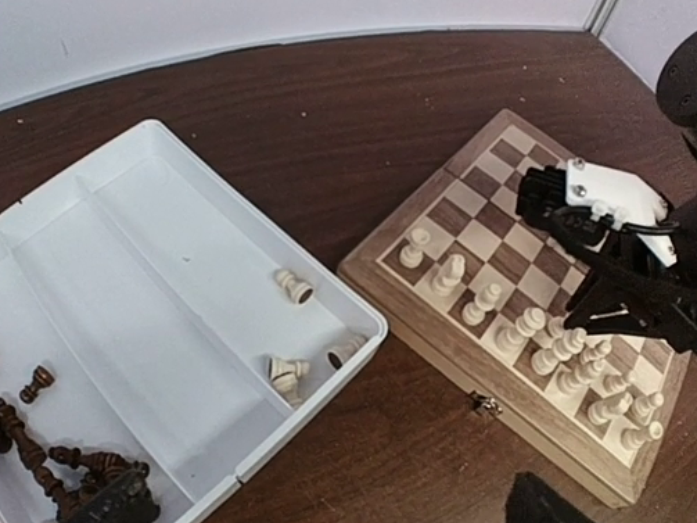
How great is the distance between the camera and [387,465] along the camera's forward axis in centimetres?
28.9

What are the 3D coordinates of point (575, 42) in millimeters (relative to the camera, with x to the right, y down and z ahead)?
(390, -370, 673)

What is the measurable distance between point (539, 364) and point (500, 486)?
0.296 feet

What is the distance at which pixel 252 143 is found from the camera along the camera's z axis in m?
0.422

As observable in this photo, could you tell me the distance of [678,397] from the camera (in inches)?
13.60

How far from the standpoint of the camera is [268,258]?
35.4 cm

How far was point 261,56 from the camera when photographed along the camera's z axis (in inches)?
19.77

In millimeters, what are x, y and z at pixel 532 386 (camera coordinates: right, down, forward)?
(132, 88, 307)

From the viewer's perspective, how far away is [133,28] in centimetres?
44.5

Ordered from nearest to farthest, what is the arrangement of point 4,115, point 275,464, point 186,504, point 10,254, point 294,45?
1. point 186,504
2. point 275,464
3. point 10,254
4. point 4,115
5. point 294,45

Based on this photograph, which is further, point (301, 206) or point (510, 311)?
point (301, 206)

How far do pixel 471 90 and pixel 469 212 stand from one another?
22.3 centimetres

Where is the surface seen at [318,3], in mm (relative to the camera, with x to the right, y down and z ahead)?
(-35, -323, 525)

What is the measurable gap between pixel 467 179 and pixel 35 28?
0.477m

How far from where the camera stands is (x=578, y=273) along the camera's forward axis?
36.7 cm

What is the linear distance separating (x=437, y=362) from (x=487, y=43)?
490 millimetres

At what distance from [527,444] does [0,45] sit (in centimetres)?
63.3

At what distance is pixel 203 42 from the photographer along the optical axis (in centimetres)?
49.9

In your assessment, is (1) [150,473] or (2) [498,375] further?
(2) [498,375]

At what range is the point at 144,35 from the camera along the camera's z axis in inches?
18.06

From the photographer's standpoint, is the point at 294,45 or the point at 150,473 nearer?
the point at 150,473

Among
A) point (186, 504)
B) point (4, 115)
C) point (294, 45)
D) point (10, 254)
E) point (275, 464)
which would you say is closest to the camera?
point (186, 504)

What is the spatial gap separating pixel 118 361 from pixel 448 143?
366 millimetres
